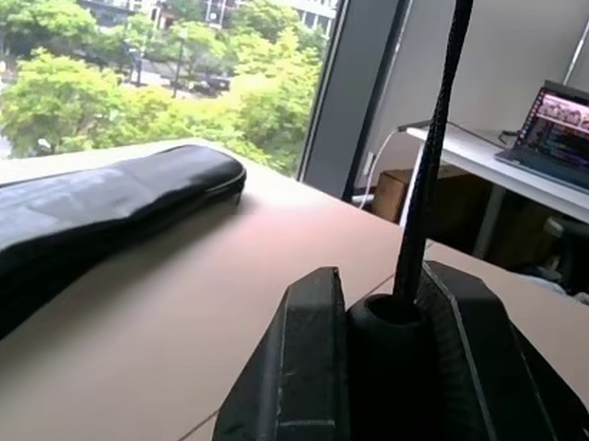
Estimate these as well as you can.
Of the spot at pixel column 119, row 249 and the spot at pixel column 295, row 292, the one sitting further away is the spot at pixel column 119, row 249.
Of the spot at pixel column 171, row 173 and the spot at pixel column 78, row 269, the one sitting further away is the spot at pixel column 171, row 173.
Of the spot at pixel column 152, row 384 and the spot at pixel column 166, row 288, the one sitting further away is the spot at pixel column 166, row 288.
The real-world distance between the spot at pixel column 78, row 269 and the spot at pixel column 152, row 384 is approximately 5.2 inches.
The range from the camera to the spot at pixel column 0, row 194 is 16.6 inches.
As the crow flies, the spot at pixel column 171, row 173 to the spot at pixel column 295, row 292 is 19.1 inches.
